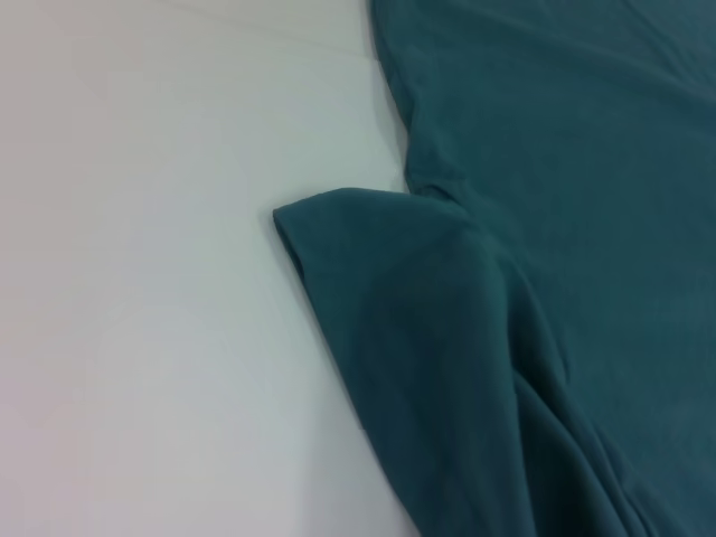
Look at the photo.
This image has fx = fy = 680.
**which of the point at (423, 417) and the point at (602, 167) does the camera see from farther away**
the point at (602, 167)

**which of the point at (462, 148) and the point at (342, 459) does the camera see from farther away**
the point at (462, 148)

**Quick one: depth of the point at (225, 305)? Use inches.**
about 9.2 inches

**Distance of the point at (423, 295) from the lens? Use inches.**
about 10.1 inches

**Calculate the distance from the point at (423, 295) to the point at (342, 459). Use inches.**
about 2.8 inches

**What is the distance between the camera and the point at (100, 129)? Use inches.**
about 10.2 inches

